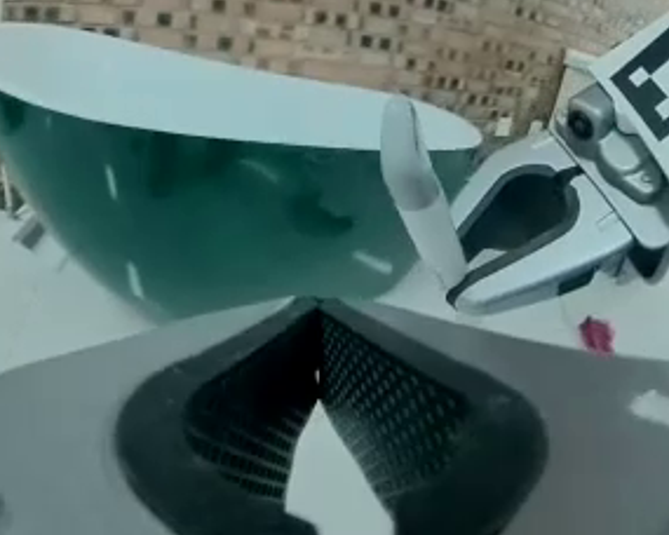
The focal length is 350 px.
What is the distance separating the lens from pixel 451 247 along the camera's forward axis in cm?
18.2

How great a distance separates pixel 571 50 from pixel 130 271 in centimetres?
202.9

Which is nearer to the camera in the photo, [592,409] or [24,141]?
[592,409]

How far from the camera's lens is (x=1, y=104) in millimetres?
322

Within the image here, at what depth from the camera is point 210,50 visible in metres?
0.89

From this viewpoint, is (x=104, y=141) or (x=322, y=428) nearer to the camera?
(x=104, y=141)

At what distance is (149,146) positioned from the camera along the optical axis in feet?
1.32

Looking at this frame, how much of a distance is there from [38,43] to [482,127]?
1697mm

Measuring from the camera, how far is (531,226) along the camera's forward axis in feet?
0.74

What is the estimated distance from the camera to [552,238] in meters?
0.18

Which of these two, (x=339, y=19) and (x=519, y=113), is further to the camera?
(x=519, y=113)

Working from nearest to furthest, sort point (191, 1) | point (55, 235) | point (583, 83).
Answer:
point (55, 235)
point (191, 1)
point (583, 83)

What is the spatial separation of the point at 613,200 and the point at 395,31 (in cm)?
118.4

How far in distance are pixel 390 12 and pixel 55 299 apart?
1366 mm

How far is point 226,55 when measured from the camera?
36.20 inches

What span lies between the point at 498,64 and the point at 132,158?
4.937 ft

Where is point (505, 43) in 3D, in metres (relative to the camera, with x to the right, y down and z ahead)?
(0.769, -0.895, 1.224)

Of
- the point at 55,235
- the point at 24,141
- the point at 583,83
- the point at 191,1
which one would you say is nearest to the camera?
the point at 24,141

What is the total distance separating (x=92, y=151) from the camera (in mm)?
385

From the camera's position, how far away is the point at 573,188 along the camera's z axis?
6.93 inches

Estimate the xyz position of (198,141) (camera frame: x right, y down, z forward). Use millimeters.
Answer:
(-177, -153, 415)

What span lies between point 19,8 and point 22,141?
0.76 metres

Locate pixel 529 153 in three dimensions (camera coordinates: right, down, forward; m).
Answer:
(0.125, -0.064, 0.203)
